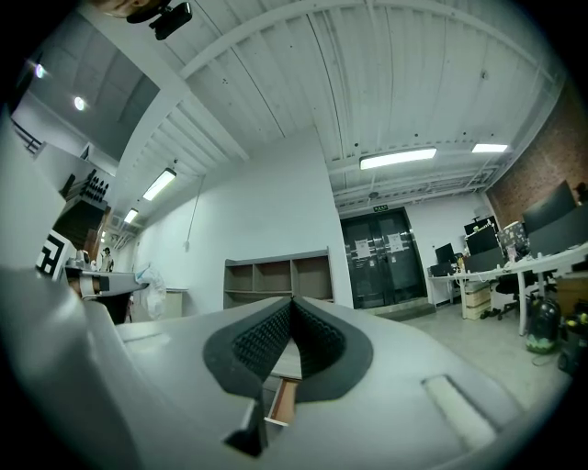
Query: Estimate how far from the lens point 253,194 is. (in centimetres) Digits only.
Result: 141
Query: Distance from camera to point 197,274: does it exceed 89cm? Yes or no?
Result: yes
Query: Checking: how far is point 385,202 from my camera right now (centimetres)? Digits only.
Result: 300
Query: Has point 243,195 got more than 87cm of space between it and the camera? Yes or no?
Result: yes
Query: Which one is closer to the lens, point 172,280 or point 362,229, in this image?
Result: point 172,280
